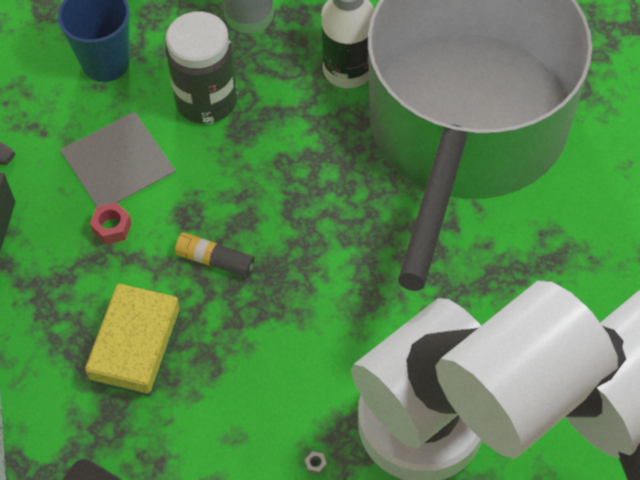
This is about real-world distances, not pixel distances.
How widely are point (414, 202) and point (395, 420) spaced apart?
0.279m

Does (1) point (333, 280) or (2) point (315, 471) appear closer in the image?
(2) point (315, 471)

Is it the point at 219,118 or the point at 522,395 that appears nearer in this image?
the point at 522,395

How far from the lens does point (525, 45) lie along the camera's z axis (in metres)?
1.360

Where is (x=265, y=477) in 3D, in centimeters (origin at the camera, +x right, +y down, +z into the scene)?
(-4.6, 19.9, 115.4)

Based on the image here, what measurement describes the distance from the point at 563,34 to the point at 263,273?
0.362 m

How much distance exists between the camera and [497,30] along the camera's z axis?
4.472 ft

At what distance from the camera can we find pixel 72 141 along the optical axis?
132.5 cm

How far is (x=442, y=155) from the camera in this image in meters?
1.167

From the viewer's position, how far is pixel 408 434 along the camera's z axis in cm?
106.4

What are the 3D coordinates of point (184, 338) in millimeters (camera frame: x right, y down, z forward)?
(-120, 87, 1219)

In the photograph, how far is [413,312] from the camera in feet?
4.029

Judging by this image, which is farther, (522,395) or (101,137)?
(101,137)

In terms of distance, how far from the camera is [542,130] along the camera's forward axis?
120.9cm

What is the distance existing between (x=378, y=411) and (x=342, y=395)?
0.332 feet

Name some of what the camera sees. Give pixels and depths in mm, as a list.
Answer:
- sponge [133, 340]: 1188 mm
- nut [109, 214]: 1274 mm

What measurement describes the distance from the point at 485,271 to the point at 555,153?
0.437 feet

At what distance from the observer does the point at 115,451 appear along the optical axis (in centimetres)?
116.7
